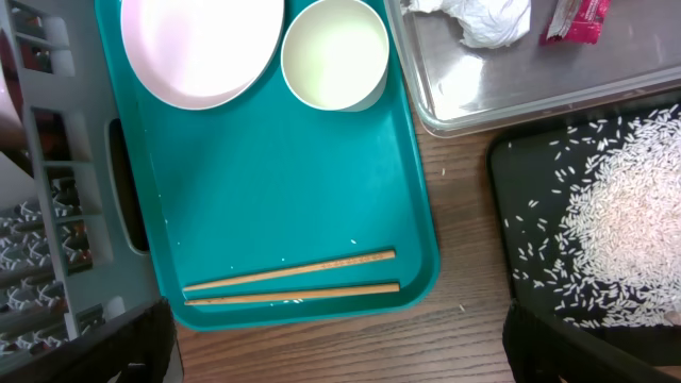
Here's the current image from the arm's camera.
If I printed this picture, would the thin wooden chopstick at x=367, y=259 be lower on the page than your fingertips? no
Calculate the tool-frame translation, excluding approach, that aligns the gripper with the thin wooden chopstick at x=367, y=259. 27 millimetres to the right, 124 millimetres down
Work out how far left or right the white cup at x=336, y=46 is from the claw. 2 millimetres to the left
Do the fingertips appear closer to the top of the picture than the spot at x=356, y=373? yes
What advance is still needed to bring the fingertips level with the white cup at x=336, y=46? 189 millimetres
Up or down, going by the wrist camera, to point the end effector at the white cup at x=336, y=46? up
